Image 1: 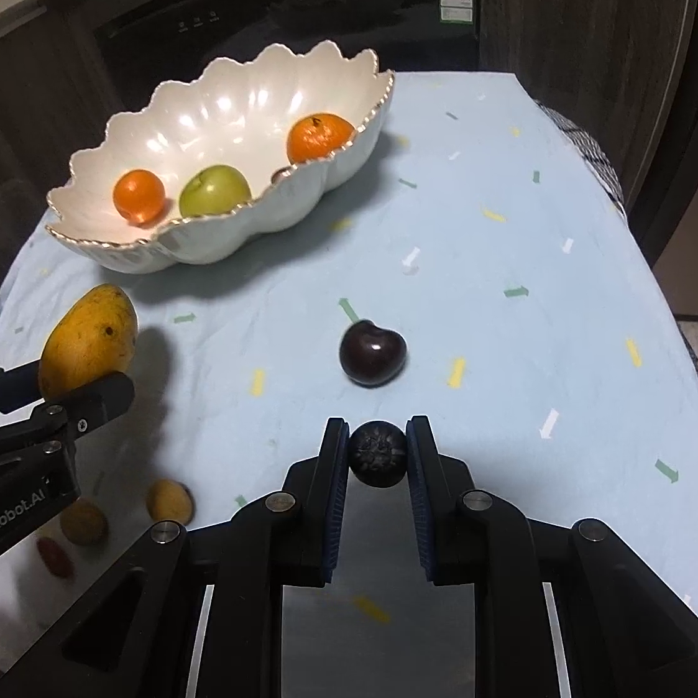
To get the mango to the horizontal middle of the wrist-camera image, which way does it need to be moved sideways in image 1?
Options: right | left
right
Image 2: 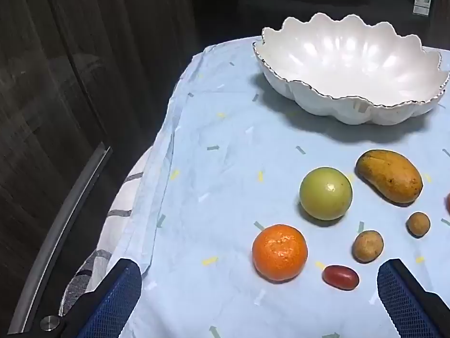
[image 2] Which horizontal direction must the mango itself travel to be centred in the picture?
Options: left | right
left
